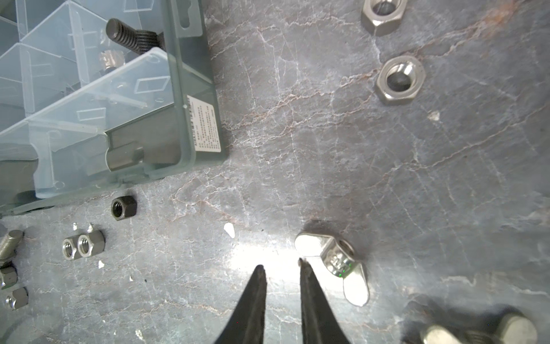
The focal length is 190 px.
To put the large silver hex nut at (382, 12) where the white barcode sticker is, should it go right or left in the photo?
left
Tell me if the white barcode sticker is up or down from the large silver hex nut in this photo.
down
